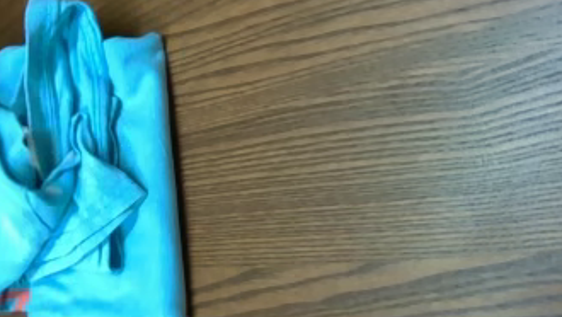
Compute the depth difference, the surface at [307, 174] minus the surface at [552, 237]. Tell me briefly. It's 0.061m deeper.
What's the straight distance from the surface at [268, 316] over to the surface at [552, 237]? Tell me briefly. Best guess: 0.161m.
Guess how far the surface at [193, 51] is from the lens. Tell me briefly. That's 0.362m.
Checking: how far is the surface at [307, 174] from the surface at [0, 116]? Tell me briefly. Just about 0.216m.
